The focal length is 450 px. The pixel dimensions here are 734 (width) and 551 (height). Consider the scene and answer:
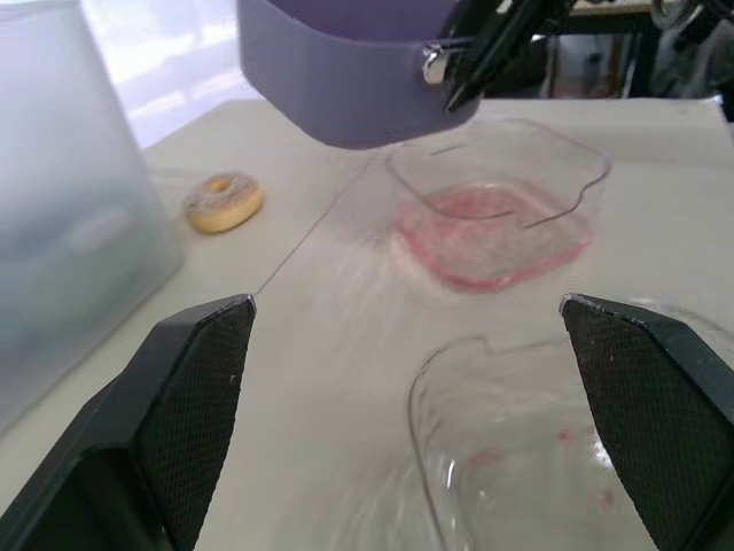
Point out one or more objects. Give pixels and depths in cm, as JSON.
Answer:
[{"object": "doughnut", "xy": [224, 201], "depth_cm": 46.1}, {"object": "purple colander", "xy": [345, 80], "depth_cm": 23.7}]

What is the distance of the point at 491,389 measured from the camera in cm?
27.3

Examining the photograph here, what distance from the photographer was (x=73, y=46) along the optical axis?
0.308 meters

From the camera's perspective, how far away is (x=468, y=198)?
440 mm

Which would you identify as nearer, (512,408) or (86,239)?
(512,408)

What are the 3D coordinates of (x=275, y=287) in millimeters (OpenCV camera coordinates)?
(-80, 10, 389)

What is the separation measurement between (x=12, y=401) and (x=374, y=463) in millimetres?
257

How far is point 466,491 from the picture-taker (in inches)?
9.02

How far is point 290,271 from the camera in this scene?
15.89 inches

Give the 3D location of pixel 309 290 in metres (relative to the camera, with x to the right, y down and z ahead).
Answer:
(-0.050, 0.013, 0.378)

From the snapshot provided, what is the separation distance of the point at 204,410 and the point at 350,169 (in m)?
0.488

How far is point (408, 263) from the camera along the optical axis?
386mm

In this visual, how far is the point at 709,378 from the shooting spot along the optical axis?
63 millimetres

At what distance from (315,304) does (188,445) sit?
29.7cm

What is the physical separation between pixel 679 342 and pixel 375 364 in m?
0.246

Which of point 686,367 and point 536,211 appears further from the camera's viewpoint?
point 536,211

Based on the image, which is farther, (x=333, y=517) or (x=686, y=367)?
(x=333, y=517)

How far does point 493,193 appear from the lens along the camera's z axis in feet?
1.440
